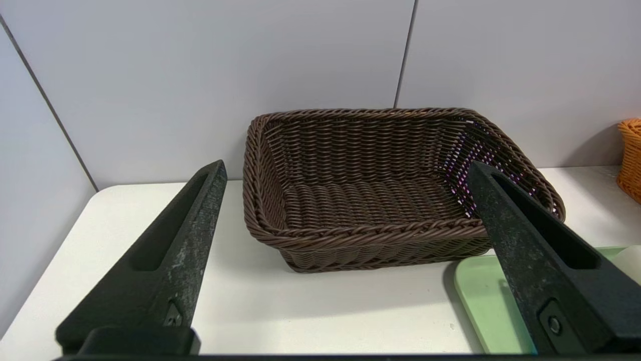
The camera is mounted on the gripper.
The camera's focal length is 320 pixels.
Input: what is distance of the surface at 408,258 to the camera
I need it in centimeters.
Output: ~35.2 cm
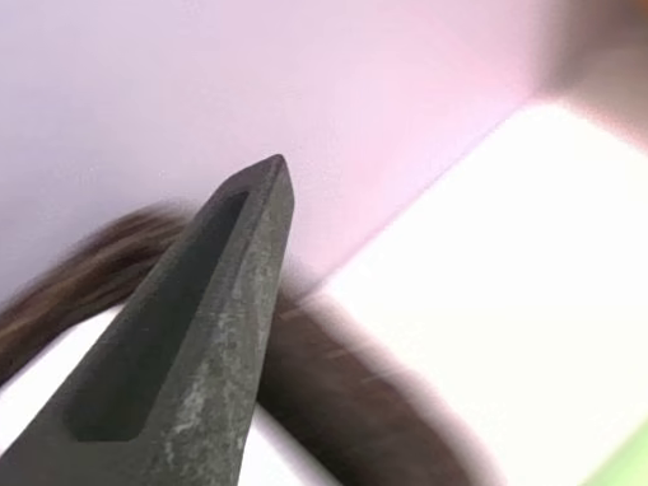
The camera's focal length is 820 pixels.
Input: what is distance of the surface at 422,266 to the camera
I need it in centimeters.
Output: ~40.1 cm
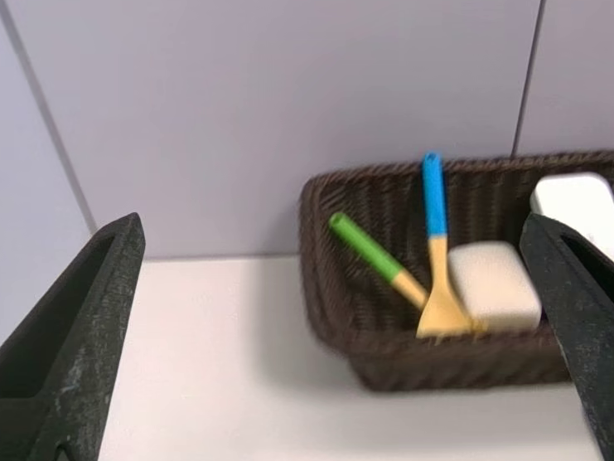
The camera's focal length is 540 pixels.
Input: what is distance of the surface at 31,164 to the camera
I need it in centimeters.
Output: ~45.0 cm
